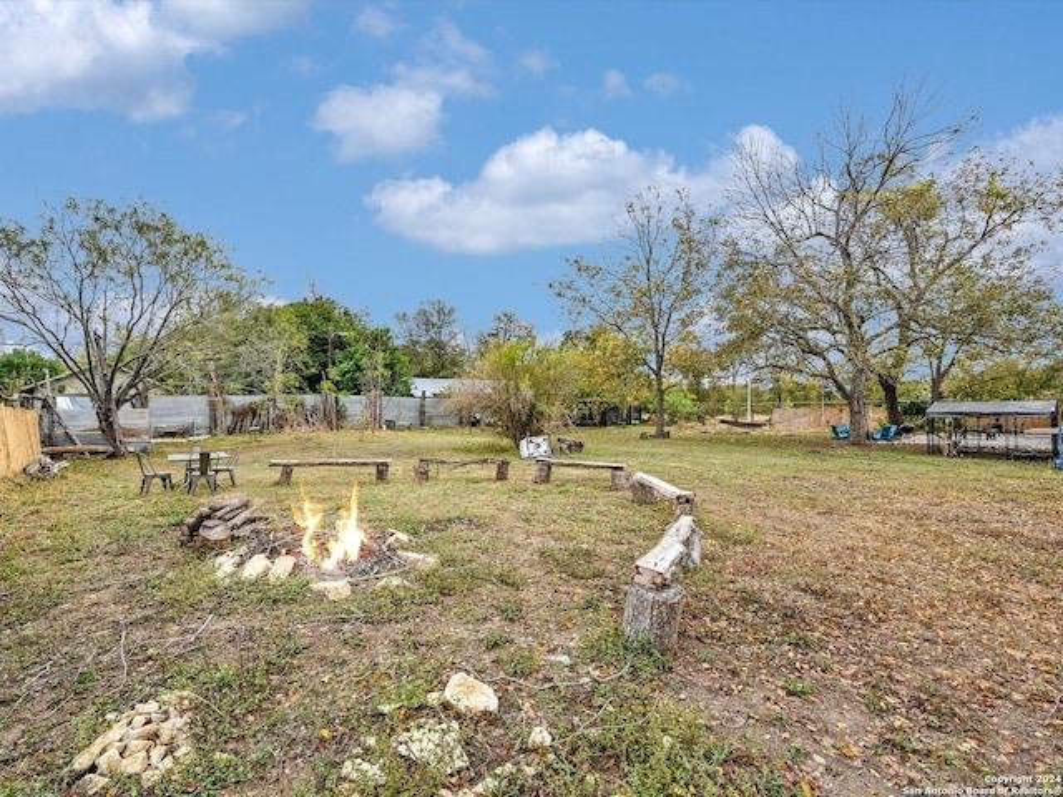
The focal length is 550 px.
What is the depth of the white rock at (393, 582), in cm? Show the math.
Endpoints: (372, 586), (412, 585)
Physical span ≈ 28.9 cm
Span in the image = √((412 − 372)² + (586 − 585)²) = 40 px
Depth = focal length × physical span ÷ span in the image = 550 × 28.9 ÷ 40 = 397.4 cm
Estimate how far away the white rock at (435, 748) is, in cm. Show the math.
Endpoints: (392, 746), (463, 746)
Physical span ≈ 29.5 cm
Span in the image = 463 − 392 = 71 px
Depth = focal length × physical span ÷ span in the image = 550 × 29.5 ÷ 71 = 228.5 cm
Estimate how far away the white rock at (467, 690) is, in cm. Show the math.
Endpoints: (446, 684), (498, 710)
Physical span ≈ 27.4 cm
Span in the image = √((498 − 446)² + (710 − 684)²) = 58 px
Depth = focal length × physical span ÷ span in the image = 550 × 27.4 ÷ 58 = 259.8 cm
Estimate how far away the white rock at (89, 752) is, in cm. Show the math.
Endpoints: (73, 772), (107, 737)
Physical span ≈ 20.0 cm
Span in the image = √((107 − 73)² + (772 − 737)²) = 49 px
Depth = focal length × physical span ÷ span in the image = 550 × 20.0 ÷ 49 = 224.5 cm
